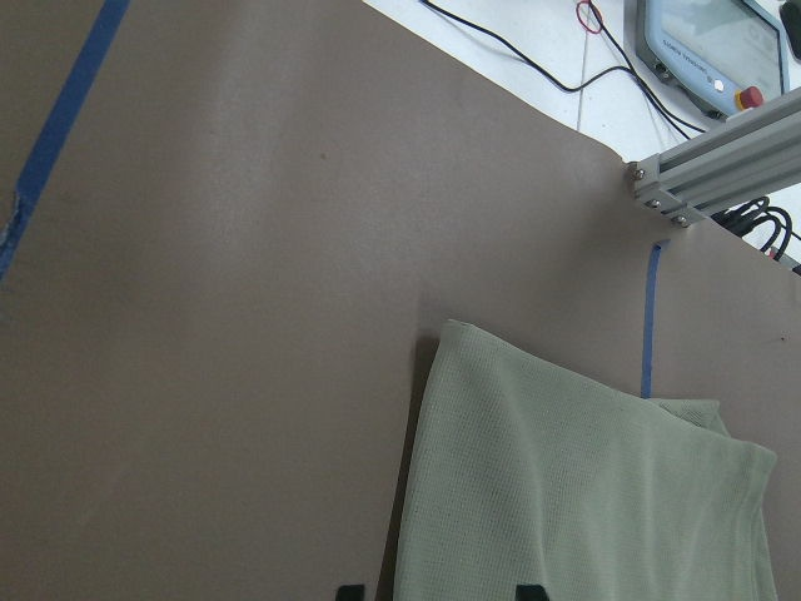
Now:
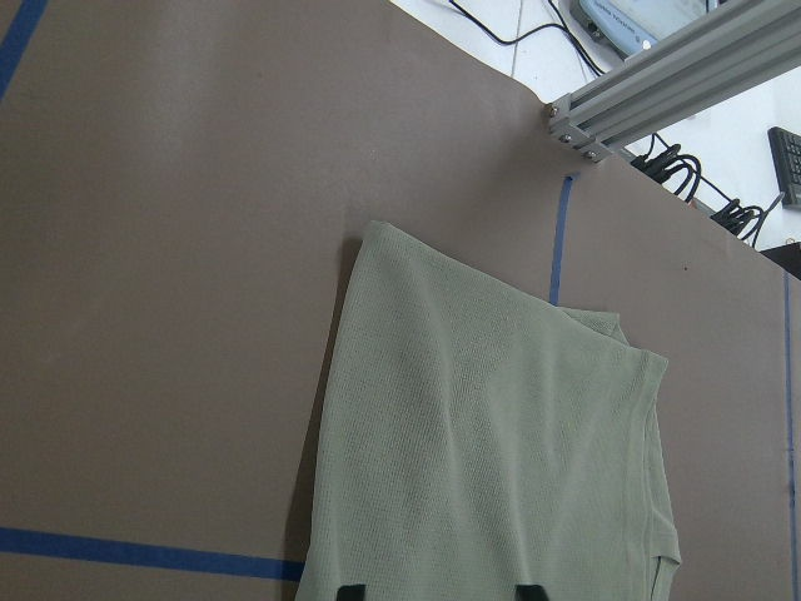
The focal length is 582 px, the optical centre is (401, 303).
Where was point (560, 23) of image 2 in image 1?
[626, 65]
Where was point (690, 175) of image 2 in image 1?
[778, 230]
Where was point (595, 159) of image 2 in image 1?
[684, 224]
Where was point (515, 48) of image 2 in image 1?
[580, 95]
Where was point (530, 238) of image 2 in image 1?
[619, 321]
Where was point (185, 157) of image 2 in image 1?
[241, 260]
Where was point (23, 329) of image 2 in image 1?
[52, 490]
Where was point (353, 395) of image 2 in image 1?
[432, 530]
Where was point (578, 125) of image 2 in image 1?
[669, 190]
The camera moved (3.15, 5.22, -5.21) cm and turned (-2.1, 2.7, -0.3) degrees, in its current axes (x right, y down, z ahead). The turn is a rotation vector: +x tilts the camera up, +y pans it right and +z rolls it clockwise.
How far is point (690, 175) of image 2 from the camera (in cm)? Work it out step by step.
Same point in image 1: (778, 230)
Lens distortion: small
With the camera's turn undone = (778, 230) rotated by (2.1, -2.7, 0.3) degrees = (742, 212)
Parallax in x = 742 - 690 = 52 px
Pixels from centre = 742 - 401 = 341 px
Depth = (focal length × move right - pixels from centre × move ahead) / parallax = (582 × 3.15 - 341 × (-5.21)) / 52 = (1833.3 - (-1776.61)) / 52 = 3609.91 / 52 = 69.4 cm
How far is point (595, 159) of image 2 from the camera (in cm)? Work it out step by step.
Same point in image 1: (684, 224)
Lens distortion: small
With the camera's turn undone = (684, 224) rotated by (2.1, -2.7, 0.3) degrees = (653, 205)
Parallax in x = 653 - 595 = 58 px
Pixels from centre = 653 - 401 = 252 px
Depth = (focal length × move right - pixels from centre × move ahead) / parallax = (582 × 3.15 - 252 × (-5.21)) / 58 = (1833.3 - (-1312.92)) / 58 = 3146.22 / 58 = 54.2 cm
